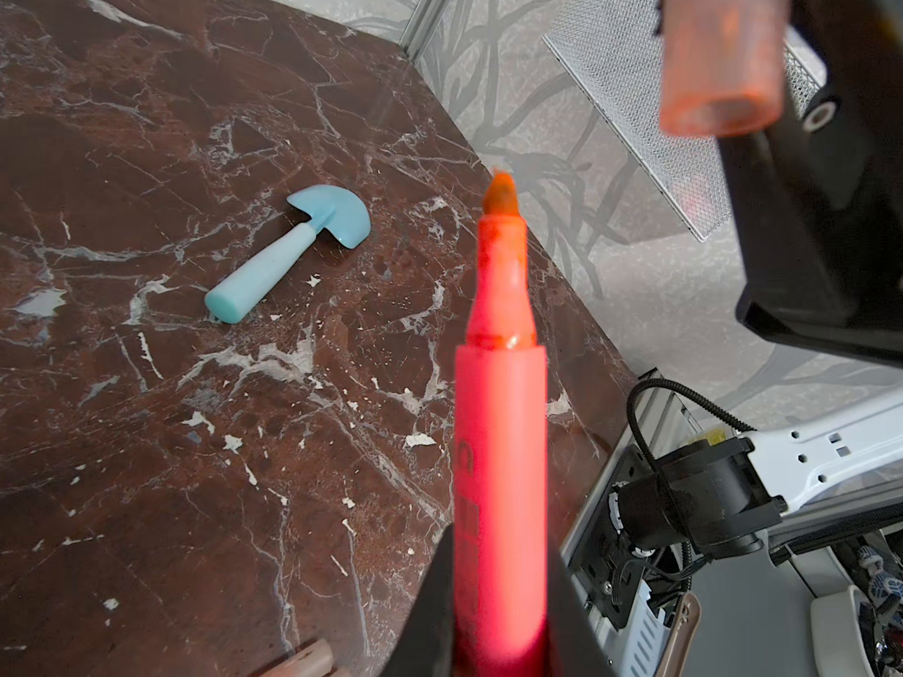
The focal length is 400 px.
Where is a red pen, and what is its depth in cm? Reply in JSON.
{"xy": [499, 361], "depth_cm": 5.9}
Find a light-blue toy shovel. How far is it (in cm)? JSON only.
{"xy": [337, 210], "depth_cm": 38.0}
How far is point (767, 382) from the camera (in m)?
0.623
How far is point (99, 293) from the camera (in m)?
0.245
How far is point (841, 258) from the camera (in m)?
0.076
